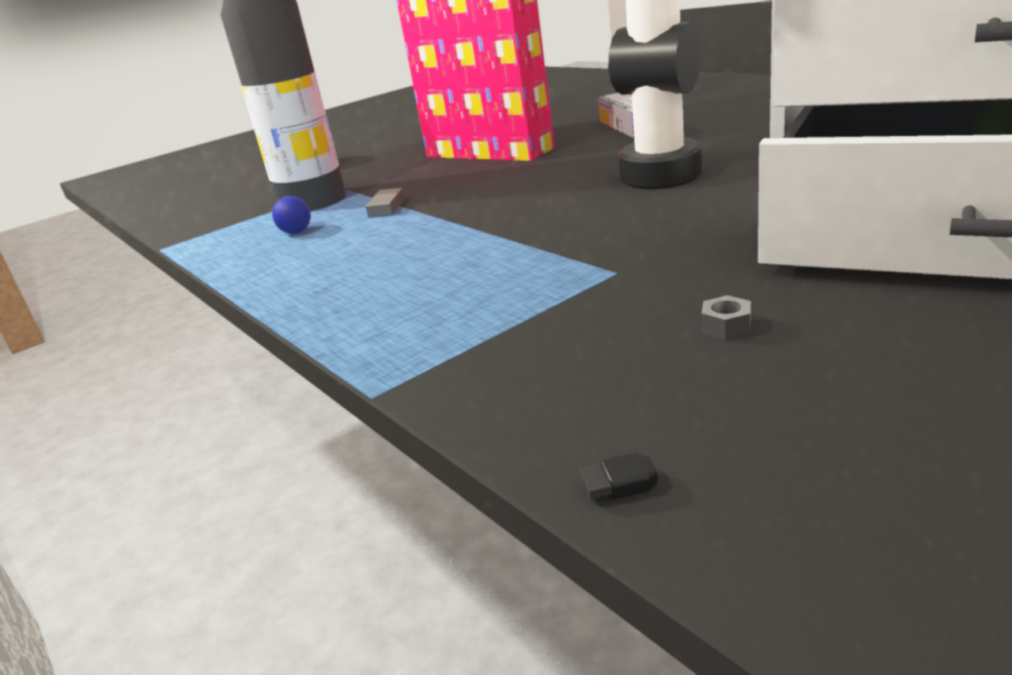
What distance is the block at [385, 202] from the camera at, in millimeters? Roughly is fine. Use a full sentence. From where the picture was taken, the block at [385, 202] is about 875 millimeters away.
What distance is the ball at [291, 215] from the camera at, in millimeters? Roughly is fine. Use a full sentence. From where the picture was taken, the ball at [291, 215] is about 845 millimeters away.
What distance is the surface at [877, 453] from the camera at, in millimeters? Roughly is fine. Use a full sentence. From where the picture was taken, the surface at [877, 453] is about 400 millimeters away.
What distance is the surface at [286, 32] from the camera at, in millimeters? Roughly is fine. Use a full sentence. From where the picture was taken, the surface at [286, 32] is about 857 millimeters away.
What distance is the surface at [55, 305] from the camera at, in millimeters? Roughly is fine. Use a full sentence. From where the picture was taken, the surface at [55, 305] is about 3158 millimeters away.
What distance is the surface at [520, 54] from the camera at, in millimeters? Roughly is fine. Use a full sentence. From where the picture was taken, the surface at [520, 54] is about 940 millimeters away.
